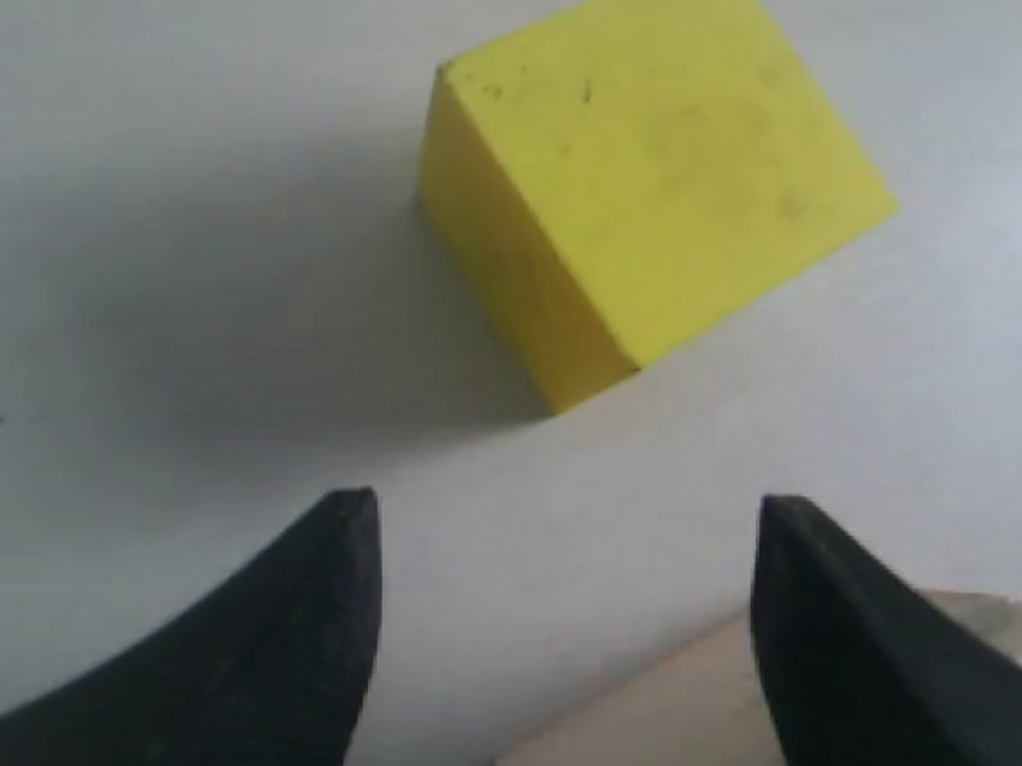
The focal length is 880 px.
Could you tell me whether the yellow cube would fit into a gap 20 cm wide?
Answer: yes
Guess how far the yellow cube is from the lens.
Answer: 15 cm
